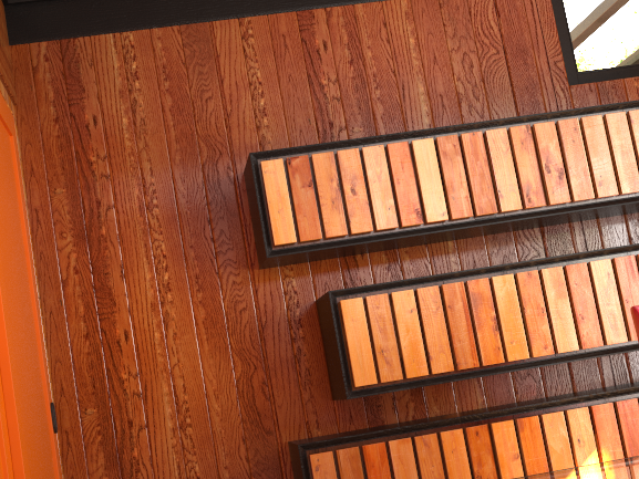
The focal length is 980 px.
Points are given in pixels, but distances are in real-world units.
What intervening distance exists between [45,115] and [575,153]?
2016 millimetres

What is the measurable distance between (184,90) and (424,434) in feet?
5.30

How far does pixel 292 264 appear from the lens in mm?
3813

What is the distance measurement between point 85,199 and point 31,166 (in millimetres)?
244

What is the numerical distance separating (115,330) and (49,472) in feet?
2.06

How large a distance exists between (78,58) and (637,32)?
91.2 inches

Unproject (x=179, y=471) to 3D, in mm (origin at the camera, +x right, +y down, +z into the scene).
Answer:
(-520, 867, 3617)

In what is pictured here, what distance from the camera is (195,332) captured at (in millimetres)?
3715

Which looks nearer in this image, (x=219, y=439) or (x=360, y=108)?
(x=219, y=439)

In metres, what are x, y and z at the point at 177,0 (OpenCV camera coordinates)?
(-0.57, -0.95, 3.92)

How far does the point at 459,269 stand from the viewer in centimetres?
391

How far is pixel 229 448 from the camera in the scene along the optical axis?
144 inches

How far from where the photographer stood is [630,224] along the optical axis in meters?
4.05

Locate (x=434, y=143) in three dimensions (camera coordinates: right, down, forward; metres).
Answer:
(0.42, -0.36, 3.68)

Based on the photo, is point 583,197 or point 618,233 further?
point 618,233

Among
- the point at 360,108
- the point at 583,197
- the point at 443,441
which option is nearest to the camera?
the point at 443,441

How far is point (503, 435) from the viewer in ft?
11.5

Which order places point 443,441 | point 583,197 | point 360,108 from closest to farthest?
point 443,441
point 583,197
point 360,108

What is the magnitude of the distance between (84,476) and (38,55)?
5.34 feet

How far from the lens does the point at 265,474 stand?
12.0 feet

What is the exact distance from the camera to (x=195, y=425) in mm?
3655

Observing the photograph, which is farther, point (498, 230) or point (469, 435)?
point (498, 230)

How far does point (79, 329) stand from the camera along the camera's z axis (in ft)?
12.0
